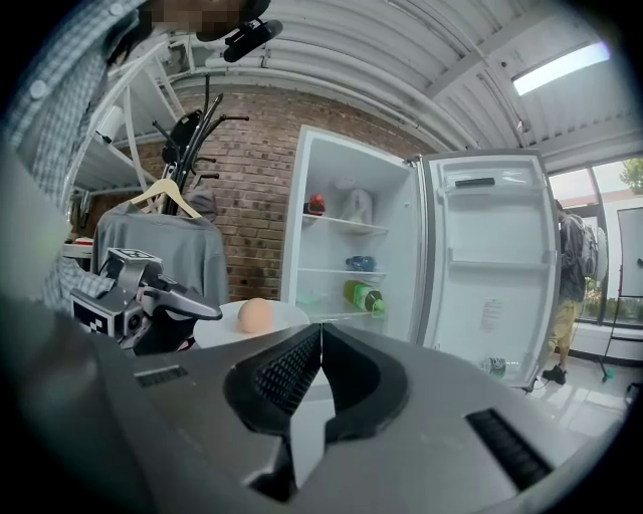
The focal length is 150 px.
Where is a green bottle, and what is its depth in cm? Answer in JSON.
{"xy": [363, 295], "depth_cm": 61.5}
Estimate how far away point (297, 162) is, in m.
0.39
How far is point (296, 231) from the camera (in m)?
0.39
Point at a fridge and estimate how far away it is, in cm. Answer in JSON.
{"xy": [460, 233], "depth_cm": 37.4}
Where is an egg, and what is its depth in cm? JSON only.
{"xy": [255, 313], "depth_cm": 17.3}
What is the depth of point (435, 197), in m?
0.43
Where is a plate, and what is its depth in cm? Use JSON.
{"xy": [219, 332], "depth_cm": 15.1}
